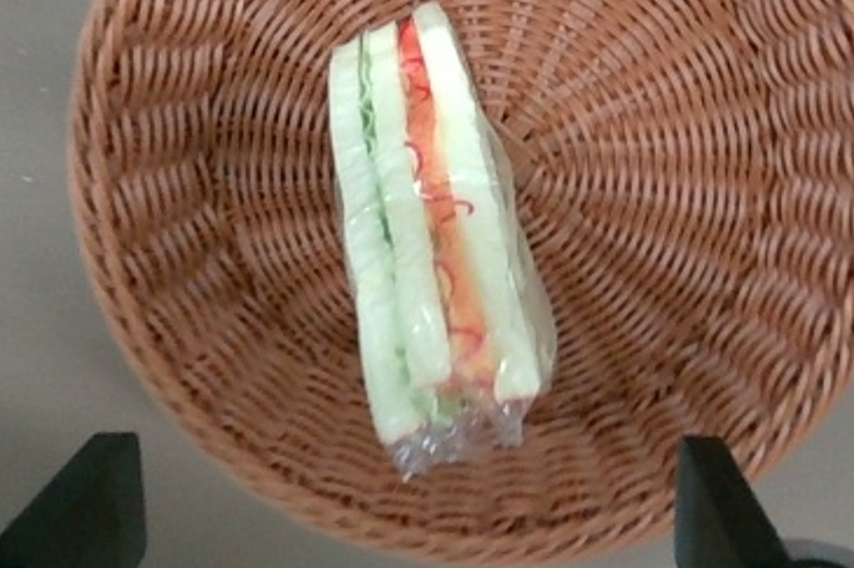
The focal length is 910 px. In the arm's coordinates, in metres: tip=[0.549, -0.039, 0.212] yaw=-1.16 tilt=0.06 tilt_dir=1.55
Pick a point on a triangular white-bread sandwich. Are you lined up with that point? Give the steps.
Triangular white-bread sandwich: at (419, 244)
Spot straight below the gripper: (457, 292)
Gap right in the picture ~ -0.012 m
Gap up in the picture ~ 0.012 m
Picture right, in the arm's axes = (cos(yaw), sin(yaw)) = (cos(-1.16), sin(-1.16)) = (0.399, -0.917)
Picture up, in the arm's axes = (-sin(yaw), cos(yaw)) = (0.917, 0.399)
Move = gap right * picture right + gap up * picture up = -0.012 * (0.399, -0.917) + 0.012 * (0.917, 0.399) = (0.006, 0.016) m
Target = tip + move = (0.549, -0.039) + (0.006, 0.016) = (0.555, -0.023) m
Distance to move = sqrt(0.006**2 + 0.016**2) = 0.017 m
Lined up (within 0.02 m)? 0.017 < 0.02, so yes
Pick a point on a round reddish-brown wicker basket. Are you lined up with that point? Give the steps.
Round reddish-brown wicker basket: at (710, 87)
Spot straight below the gripper: (457, 292)
Gap right in the picture ~ 0.089 m
Gap up in the picture ~ 0.052 m
Picture right, in the arm's axes = (cos(yaw), sin(yaw)) = (cos(-1.16), sin(-1.16)) = (0.399, -0.917)
Picture up, in the arm's axes = (-sin(yaw), cos(yaw)) = (0.917, 0.399)
Move = gap right * picture right + gap up * picture up = 0.089 * (0.399, -0.917) + 0.052 * (0.917, 0.399) = (0.083, -0.061) m
Target = tip + move = (0.549, -0.039) + (0.083, -0.061) = (0.632, -0.100) m
Distance to move = sqrt(0.083**2 + (-0.061)**2) = 0.103 m
Lined up (within 0.02 m)? 0.103 >= 0.02, so no
